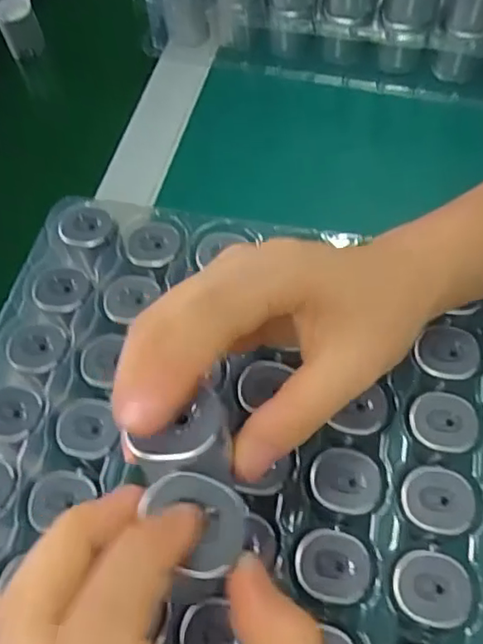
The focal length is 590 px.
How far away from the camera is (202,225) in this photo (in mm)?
322

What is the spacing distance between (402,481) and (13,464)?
0.570 feet

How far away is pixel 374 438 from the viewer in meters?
0.263

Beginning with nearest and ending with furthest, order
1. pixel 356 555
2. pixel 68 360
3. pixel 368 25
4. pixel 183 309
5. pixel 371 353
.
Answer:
pixel 183 309 → pixel 371 353 → pixel 356 555 → pixel 68 360 → pixel 368 25

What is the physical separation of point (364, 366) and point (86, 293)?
6.42 inches

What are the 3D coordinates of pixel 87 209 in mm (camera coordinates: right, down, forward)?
(-87, -63, 332)

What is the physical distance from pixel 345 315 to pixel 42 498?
15.6cm

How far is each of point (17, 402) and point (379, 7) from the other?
0.351 m

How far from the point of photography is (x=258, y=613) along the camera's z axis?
0.149 m

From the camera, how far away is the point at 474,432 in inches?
10.36

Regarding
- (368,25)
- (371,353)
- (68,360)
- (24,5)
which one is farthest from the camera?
(24,5)

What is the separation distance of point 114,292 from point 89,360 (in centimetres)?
3.9

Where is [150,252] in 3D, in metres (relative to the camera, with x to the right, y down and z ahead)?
(-0.049, -0.038, 0.320)

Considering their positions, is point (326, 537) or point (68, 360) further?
point (68, 360)

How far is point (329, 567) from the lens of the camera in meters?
0.239

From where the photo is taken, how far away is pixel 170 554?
0.447ft

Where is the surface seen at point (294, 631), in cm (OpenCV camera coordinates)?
(1.3, 7.8, 14.7)

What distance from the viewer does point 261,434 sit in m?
0.190

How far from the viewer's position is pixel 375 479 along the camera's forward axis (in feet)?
0.839

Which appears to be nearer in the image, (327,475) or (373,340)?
(373,340)

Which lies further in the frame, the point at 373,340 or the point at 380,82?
the point at 380,82

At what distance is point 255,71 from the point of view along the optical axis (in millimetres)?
434

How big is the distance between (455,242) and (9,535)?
0.226 metres
